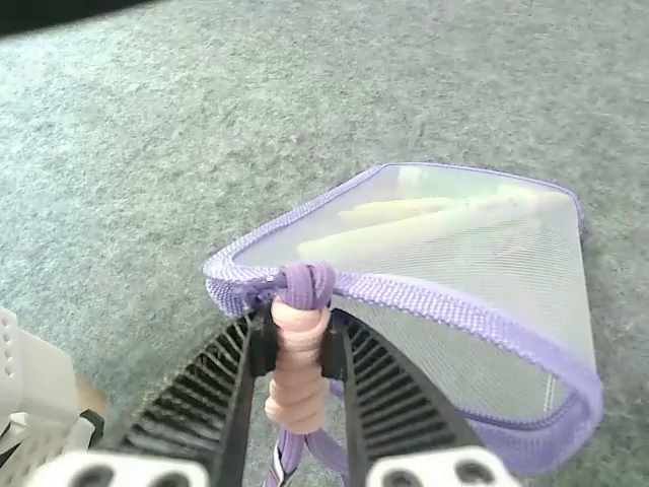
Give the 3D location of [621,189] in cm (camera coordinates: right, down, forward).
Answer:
(18.5, -3.5, 29.7)

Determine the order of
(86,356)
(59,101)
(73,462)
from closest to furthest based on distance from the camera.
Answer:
(73,462), (86,356), (59,101)

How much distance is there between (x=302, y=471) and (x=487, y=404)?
9.8 cm

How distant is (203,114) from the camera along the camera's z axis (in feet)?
1.260

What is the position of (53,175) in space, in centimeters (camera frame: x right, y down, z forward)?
(-22.5, -5.5, 36.7)

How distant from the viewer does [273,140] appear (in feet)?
1.173

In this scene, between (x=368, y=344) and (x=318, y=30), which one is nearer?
(x=368, y=344)

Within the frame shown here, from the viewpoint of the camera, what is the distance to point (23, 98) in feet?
1.397

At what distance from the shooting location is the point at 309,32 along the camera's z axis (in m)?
0.427

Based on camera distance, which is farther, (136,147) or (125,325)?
(136,147)

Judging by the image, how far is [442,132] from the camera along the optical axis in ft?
1.122

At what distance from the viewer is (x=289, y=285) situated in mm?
110

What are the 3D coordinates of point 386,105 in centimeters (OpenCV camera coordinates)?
(4.1, -11.1, 36.5)

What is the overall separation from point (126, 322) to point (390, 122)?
9.24 inches

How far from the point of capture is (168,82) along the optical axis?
41.2 cm

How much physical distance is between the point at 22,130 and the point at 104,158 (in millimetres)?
99

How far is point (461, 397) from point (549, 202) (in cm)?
13.4

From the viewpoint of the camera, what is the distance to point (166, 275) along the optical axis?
30.2cm

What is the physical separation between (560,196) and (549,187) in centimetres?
1.1

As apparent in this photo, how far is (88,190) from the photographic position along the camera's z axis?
0.353m

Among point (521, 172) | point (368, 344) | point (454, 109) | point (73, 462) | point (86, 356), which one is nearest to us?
point (73, 462)

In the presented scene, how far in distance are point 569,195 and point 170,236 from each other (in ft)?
0.879

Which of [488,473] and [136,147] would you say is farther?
[136,147]
